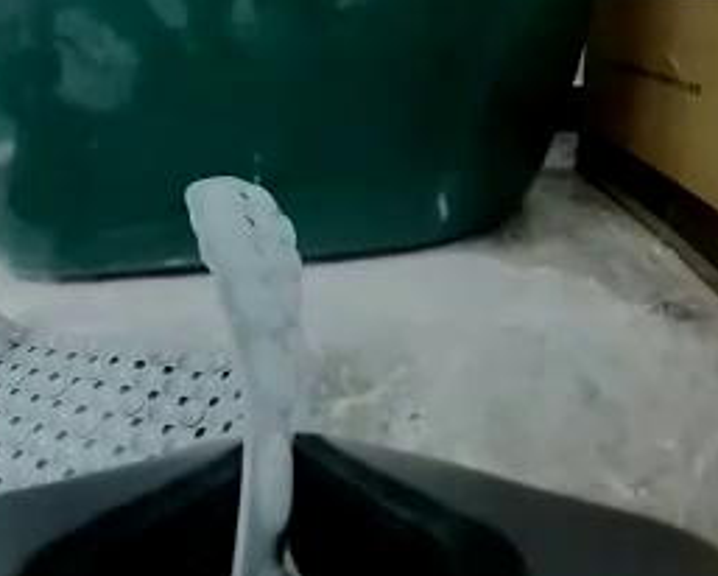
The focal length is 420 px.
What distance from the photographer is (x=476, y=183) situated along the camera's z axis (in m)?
0.429

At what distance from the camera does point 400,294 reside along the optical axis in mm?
414

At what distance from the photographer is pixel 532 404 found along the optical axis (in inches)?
11.76

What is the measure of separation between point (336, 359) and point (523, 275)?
21.3 centimetres

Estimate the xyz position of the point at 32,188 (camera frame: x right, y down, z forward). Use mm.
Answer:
(-336, -96, 350)

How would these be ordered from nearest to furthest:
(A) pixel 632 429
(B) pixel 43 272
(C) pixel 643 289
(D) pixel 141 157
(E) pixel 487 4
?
(A) pixel 632 429 < (E) pixel 487 4 < (D) pixel 141 157 < (C) pixel 643 289 < (B) pixel 43 272

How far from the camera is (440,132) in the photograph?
0.377 meters

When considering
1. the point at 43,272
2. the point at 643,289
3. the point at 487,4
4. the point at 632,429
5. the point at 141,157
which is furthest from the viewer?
the point at 43,272

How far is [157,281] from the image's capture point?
45.2cm

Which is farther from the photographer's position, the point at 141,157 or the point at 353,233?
the point at 353,233

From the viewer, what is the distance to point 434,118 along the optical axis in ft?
1.199

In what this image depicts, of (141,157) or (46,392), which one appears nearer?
(46,392)

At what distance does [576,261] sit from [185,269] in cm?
43.2

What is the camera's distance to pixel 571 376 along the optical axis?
316mm

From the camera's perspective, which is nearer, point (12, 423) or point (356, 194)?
point (12, 423)

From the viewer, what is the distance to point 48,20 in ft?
0.795

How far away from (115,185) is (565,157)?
0.711m

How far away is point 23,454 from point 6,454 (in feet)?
0.051

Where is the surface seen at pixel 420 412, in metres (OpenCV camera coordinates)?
(0.044, 0.087, 0.299)

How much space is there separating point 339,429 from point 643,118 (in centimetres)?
49.6

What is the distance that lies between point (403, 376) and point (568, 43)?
349 mm

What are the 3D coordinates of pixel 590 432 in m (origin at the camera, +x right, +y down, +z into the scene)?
(0.157, 0.098, 0.274)

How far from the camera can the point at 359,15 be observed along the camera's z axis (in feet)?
0.948
